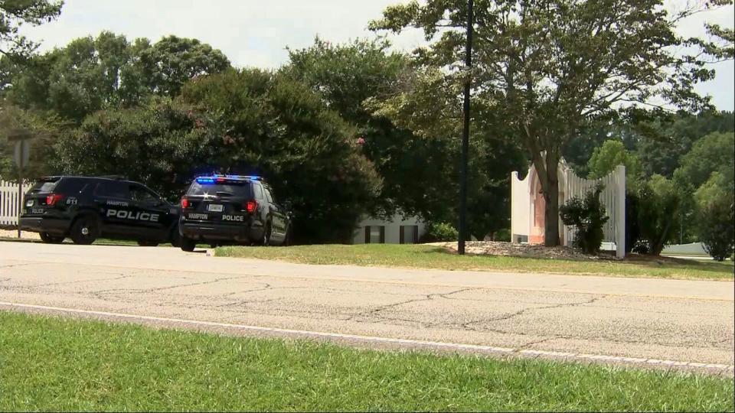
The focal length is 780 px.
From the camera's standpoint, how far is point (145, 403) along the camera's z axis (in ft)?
15.4

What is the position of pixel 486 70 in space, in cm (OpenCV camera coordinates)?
(296, -338, 1933)

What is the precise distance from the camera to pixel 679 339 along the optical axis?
7230 mm

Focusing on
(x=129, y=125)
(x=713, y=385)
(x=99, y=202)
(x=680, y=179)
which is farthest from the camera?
(x=129, y=125)

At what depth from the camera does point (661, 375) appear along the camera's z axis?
510 cm

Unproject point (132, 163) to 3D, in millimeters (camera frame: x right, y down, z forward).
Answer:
(-7407, -1365, 24547)

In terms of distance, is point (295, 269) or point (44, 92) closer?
point (295, 269)

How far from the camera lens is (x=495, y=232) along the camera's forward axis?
148 ft

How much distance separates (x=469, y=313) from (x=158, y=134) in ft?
60.5

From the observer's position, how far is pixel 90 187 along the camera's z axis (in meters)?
17.2

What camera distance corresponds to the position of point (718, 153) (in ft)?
8.51

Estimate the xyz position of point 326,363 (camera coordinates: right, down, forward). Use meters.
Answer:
(-0.29, 1.10, 5.46)

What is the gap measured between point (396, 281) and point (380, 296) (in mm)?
1777

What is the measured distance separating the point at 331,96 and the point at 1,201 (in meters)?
22.4

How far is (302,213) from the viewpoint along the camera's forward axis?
28.7 m

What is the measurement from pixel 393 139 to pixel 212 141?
13.1 meters

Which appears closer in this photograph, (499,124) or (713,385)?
(713,385)

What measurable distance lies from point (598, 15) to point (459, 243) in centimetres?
632

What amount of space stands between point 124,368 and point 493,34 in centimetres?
1623

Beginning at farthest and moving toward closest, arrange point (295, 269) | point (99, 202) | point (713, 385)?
1. point (99, 202)
2. point (295, 269)
3. point (713, 385)

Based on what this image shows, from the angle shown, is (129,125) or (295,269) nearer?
(295,269)

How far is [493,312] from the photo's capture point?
8.75 m

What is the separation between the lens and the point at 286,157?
26.4 metres
